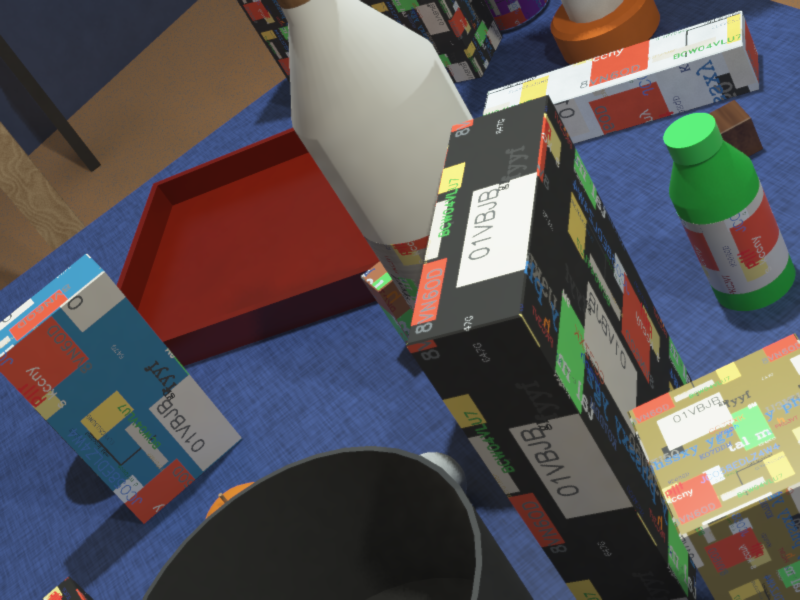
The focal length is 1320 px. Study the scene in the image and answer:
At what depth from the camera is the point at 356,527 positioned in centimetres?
73.2

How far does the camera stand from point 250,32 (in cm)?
369.5

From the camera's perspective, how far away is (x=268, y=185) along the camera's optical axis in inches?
46.77

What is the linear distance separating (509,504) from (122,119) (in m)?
3.089

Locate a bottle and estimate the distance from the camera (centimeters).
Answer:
(726, 216), 74.8 centimeters

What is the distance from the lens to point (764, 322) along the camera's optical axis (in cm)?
78.1

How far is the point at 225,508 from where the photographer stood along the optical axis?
70.6 cm

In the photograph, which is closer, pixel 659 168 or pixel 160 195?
pixel 659 168

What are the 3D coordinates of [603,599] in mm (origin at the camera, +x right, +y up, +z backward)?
(102, -150, -661)

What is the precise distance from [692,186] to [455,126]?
6.28 inches

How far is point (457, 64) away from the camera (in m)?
1.151

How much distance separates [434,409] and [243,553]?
19.1 cm

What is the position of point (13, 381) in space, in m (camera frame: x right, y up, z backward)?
(-0.245, -0.052, -0.838)

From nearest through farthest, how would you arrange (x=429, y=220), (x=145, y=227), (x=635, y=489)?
1. (x=635, y=489)
2. (x=429, y=220)
3. (x=145, y=227)

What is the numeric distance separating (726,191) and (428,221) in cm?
17.0

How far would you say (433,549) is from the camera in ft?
2.401

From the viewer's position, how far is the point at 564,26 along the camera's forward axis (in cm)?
107.5

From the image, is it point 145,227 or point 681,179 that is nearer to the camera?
point 681,179
